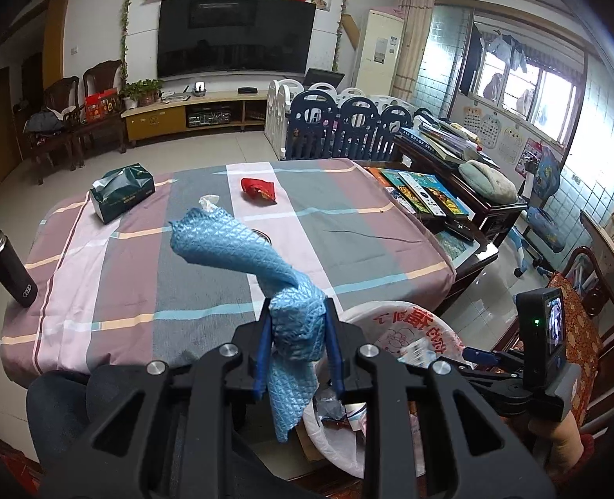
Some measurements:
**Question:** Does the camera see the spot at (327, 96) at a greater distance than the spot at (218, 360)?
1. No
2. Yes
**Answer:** 2

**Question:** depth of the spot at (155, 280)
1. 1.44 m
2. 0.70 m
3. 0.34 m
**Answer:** 3

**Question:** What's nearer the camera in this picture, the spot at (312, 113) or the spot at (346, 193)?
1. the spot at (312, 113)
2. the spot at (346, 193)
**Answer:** 2

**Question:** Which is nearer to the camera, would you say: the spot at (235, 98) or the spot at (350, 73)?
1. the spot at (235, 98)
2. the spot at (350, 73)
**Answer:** 1

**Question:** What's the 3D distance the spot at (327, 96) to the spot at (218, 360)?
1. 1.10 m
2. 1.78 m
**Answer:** 2

